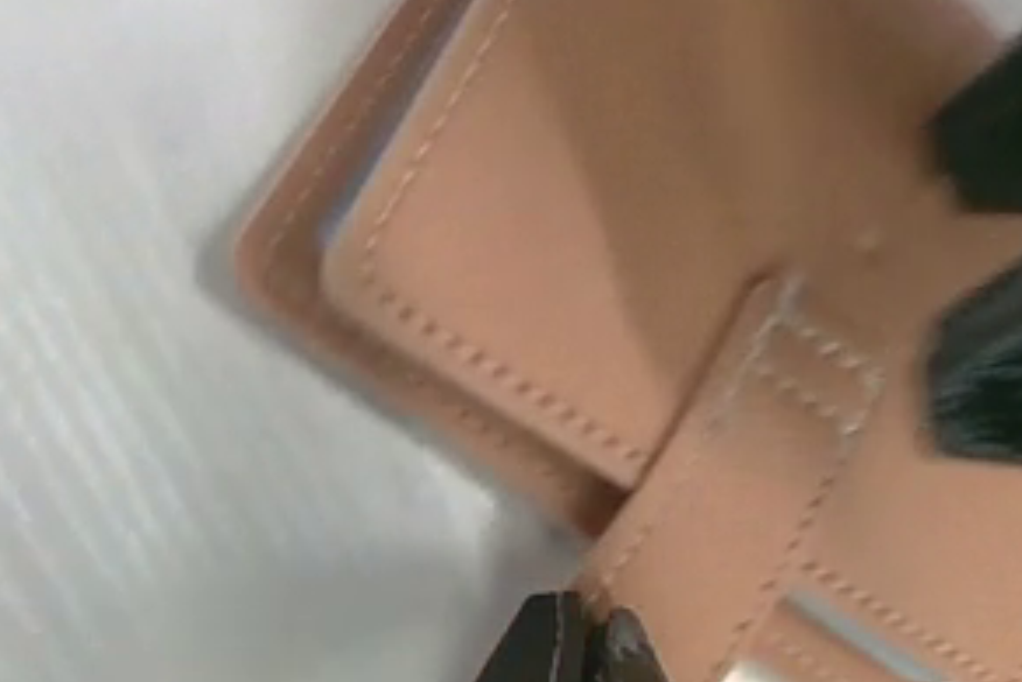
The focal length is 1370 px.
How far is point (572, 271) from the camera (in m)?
0.14
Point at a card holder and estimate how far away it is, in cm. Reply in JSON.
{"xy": [614, 218], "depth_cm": 14.3}
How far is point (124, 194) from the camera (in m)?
0.14
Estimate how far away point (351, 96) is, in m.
0.15
